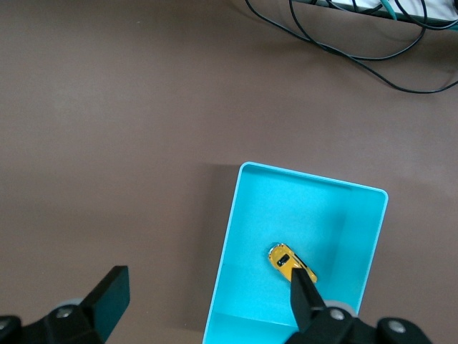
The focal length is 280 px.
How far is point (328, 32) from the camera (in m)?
0.512
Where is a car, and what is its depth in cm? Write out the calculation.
Pixel: (290, 262)
Edges: (283, 275), (299, 259)
Size in pixels = √((299 - 283)² + (275 - 259)²) = 23 px
Actual size ≈ 4.2 cm
Depth = focal length × actual size / size in pixels = 280 × 4.2 / 23 = 51.1 cm
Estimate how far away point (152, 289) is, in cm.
53.7
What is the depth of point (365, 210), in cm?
47.2
